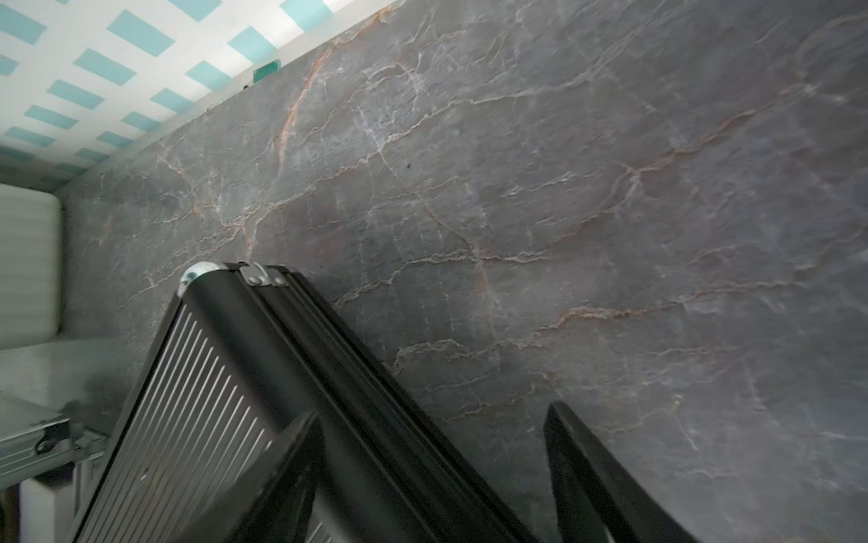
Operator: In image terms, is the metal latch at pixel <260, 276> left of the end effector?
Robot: yes
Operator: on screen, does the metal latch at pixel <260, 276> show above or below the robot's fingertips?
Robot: above
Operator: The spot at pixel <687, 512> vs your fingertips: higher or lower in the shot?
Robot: lower
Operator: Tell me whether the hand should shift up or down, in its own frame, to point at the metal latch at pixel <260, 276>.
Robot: up
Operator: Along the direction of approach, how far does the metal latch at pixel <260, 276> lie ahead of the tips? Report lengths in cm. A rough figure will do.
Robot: 6cm
